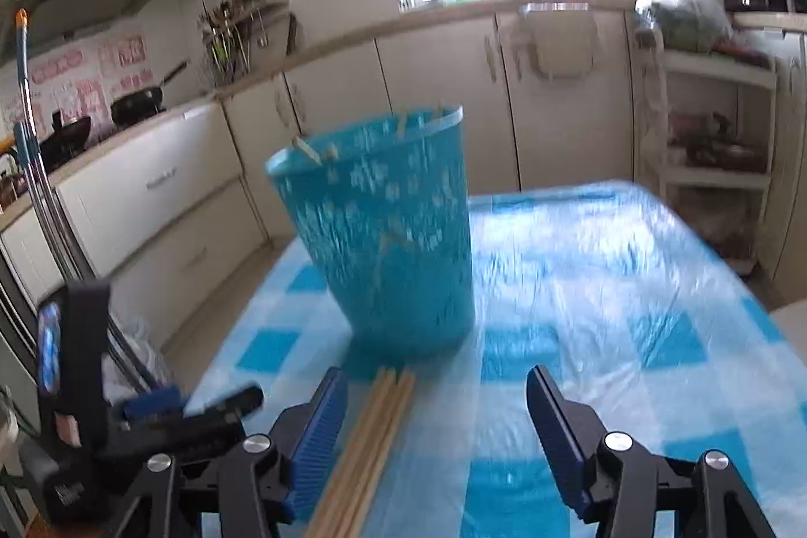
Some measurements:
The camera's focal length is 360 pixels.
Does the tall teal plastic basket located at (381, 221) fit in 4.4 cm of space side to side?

No

